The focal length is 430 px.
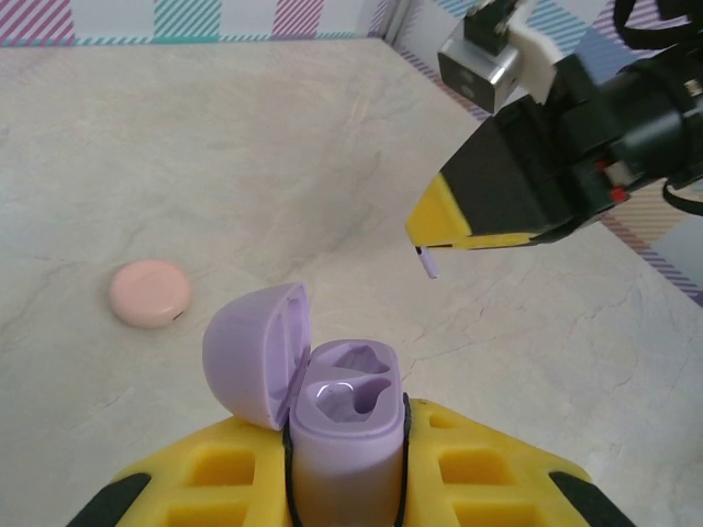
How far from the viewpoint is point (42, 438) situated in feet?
0.733

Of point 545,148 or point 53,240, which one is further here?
point 53,240

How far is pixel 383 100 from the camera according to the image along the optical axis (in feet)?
1.947

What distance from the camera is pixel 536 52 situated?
21.6 cm

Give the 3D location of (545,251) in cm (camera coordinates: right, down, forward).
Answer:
(22.9, -1.5, 49.1)

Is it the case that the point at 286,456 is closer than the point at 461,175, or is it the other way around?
the point at 286,456

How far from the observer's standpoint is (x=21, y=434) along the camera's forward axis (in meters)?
0.222

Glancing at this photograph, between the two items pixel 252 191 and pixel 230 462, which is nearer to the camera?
pixel 230 462

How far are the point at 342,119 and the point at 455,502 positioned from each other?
51.5 cm

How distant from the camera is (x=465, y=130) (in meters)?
0.619

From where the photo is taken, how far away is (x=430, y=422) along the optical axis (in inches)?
3.10

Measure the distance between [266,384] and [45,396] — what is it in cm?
23.5

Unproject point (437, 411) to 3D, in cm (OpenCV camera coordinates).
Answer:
(1.7, 2.7, 8.1)

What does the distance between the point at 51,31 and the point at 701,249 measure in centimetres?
82.6

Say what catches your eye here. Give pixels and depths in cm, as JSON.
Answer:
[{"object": "lilac plastic charging case", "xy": [344, 408], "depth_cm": 7.9}]

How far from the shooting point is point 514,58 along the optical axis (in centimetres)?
22.3

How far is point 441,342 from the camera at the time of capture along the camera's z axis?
0.355m

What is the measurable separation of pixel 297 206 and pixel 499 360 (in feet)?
0.732
